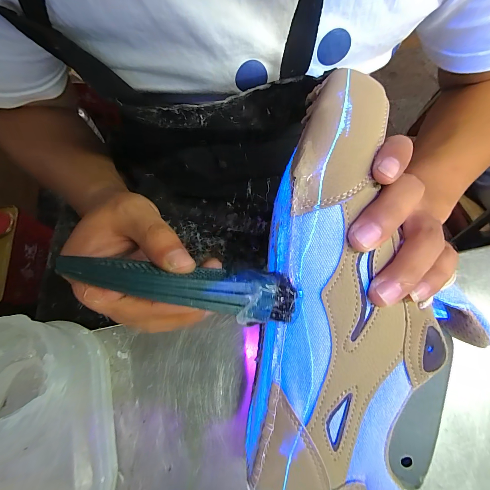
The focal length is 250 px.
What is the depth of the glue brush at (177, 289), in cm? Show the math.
Edges: (60, 274), (296, 297)
Actual size parallel to the image plane: about 13.7 cm
Size in pixels = sqrt((296 - 60)^2 + (297 - 274)^2) = 237 px
Distance from the camera = focal length * actual size / size in pixels = 250 * 13.7 / 237 = 14.5 cm
